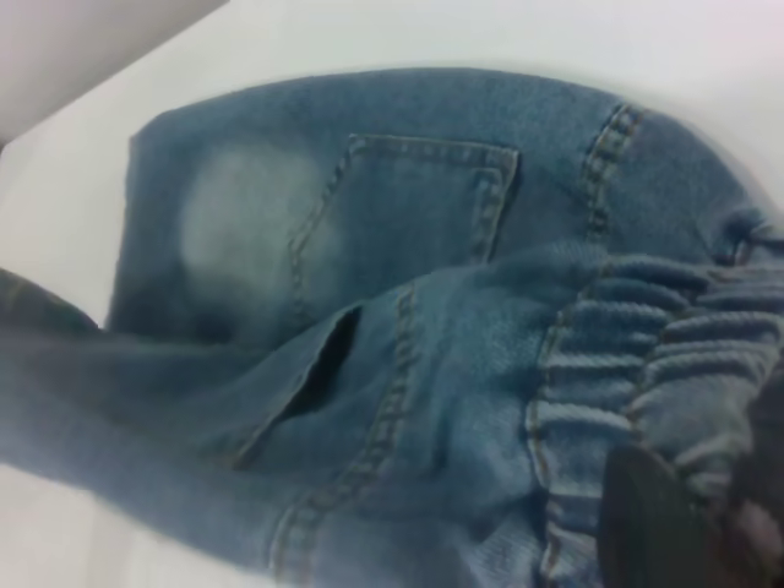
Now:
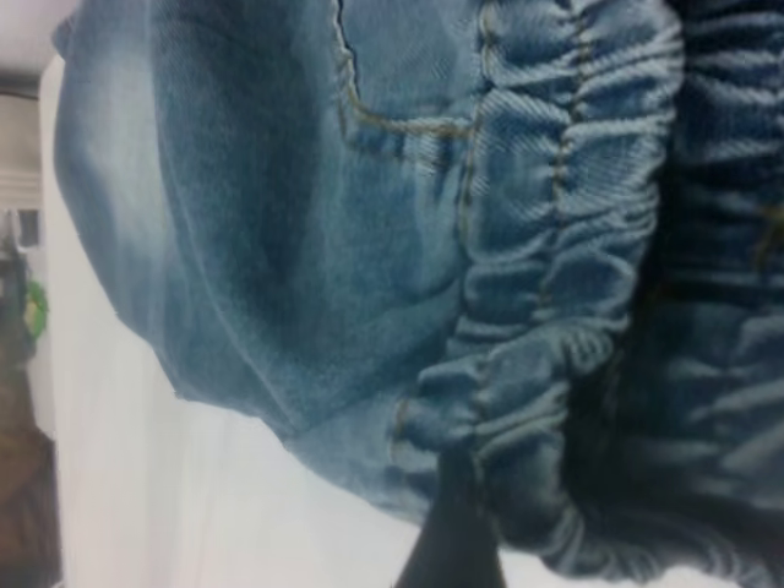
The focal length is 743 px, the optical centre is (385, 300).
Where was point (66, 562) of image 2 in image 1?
out of view
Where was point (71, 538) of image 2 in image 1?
out of view
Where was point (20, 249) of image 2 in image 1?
out of view
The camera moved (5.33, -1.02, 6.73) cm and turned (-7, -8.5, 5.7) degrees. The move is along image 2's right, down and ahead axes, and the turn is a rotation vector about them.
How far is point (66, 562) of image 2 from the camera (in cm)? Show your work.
In image 1: out of view, so can't triangulate
Depth by eye ≈ 82.3 cm
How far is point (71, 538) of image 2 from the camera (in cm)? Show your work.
In image 1: out of view, so can't triangulate
Depth by eye ≈ 78.6 cm
